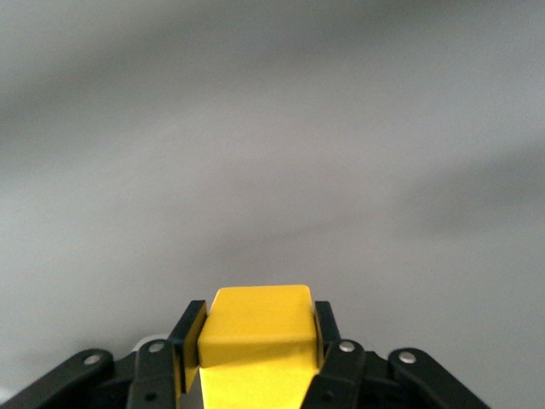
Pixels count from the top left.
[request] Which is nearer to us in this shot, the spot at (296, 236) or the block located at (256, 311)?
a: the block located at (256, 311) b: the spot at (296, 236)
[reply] a
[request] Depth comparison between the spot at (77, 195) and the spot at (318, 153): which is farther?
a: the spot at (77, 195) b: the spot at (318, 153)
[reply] a
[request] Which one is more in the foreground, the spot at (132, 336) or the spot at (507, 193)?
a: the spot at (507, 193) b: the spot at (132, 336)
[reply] a
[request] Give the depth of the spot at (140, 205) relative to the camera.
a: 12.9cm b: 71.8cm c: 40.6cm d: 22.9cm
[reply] c
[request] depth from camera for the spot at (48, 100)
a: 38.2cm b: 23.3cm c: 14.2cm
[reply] a
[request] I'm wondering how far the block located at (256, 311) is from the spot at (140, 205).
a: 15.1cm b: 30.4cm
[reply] b
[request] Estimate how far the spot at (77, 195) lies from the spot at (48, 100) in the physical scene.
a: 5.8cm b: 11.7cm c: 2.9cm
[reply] b
